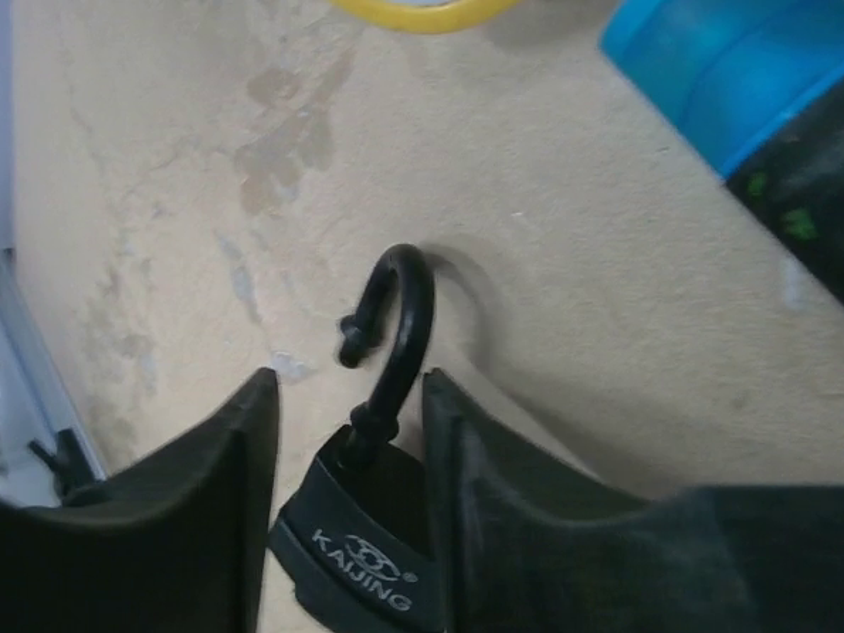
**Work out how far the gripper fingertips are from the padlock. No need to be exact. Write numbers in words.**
five centimetres

